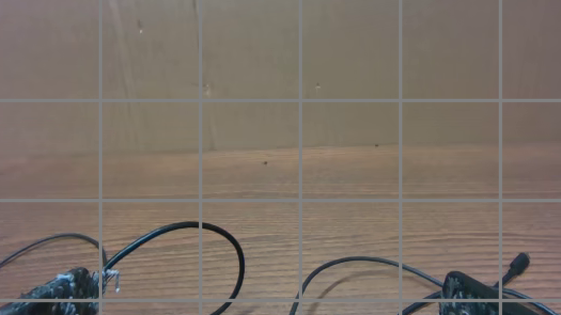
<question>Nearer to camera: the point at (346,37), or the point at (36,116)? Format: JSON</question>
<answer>{"result": "point at (346,37)"}</answer>
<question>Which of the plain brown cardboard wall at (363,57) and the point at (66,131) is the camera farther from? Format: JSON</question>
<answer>{"result": "point at (66,131)"}</answer>
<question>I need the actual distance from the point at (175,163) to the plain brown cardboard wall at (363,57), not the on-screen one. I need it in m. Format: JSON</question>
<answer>{"result_m": 0.37}</answer>
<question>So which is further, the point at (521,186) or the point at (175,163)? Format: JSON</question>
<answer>{"result": "point at (175,163)"}</answer>
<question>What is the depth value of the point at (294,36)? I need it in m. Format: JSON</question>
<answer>{"result_m": 0.56}</answer>
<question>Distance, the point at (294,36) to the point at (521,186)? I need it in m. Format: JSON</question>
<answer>{"result_m": 0.39}</answer>
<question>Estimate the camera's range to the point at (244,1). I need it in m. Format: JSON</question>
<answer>{"result_m": 0.54}</answer>
